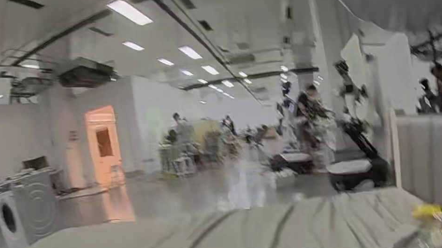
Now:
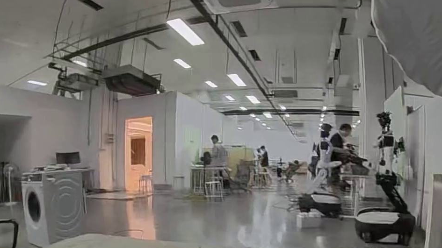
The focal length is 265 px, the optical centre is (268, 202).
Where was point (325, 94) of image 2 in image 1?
[283, 55]
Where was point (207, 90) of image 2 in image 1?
[163, 69]
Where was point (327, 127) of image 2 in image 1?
[287, 85]
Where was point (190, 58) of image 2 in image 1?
[139, 39]
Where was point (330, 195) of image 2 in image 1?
[300, 152]
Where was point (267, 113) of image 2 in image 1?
[227, 82]
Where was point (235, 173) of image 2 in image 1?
[203, 146]
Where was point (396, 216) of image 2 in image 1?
[368, 163]
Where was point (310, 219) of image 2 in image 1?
[283, 178]
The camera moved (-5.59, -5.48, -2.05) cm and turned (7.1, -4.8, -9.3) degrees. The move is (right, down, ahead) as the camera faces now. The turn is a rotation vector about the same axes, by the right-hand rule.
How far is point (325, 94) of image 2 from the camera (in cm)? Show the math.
Same point in image 1: (283, 55)
Lens distortion: too large to triangulate
Estimated depth ≈ 755.4 cm
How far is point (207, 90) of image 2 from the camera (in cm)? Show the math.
Same point in image 1: (163, 69)
Lens distortion: too large to triangulate
Estimated depth ≈ 758.7 cm
